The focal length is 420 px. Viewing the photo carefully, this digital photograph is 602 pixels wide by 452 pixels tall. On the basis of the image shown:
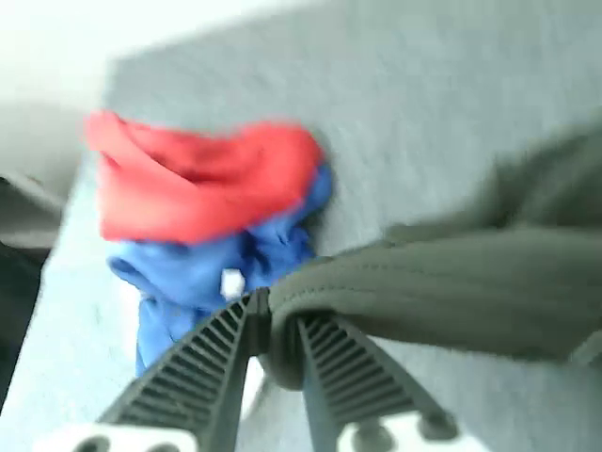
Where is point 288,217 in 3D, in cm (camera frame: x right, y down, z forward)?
(-0.9, -0.8, 34.0)

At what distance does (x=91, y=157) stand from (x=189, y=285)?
0.341 metres

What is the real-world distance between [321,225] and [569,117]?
0.214 m

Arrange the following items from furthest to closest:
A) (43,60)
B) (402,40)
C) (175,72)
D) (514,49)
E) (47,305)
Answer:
(43,60), (175,72), (47,305), (402,40), (514,49)

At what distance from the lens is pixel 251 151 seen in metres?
0.369

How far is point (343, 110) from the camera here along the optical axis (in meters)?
0.421

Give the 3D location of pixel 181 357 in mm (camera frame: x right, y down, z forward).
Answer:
(-27, 30, 98)

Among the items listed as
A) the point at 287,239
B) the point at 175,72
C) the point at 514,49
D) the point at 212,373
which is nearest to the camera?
the point at 212,373

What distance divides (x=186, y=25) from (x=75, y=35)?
17.6 cm

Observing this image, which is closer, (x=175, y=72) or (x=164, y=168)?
(x=164, y=168)

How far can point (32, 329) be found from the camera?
47.4cm

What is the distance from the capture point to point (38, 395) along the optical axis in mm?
434

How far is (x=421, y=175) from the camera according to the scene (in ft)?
1.184

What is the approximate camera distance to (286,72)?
474 mm

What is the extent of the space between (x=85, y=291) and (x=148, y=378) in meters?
0.428

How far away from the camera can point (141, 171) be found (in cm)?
33.8

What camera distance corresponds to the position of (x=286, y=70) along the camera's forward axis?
476 mm

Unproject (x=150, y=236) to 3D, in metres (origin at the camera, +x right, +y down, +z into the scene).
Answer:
(-0.112, 0.007, 0.321)

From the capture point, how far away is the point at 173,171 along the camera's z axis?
0.335 m

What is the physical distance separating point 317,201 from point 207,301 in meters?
0.127

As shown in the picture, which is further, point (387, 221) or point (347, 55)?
point (347, 55)

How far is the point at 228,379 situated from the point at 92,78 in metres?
0.741

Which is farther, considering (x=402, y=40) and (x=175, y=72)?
(x=175, y=72)
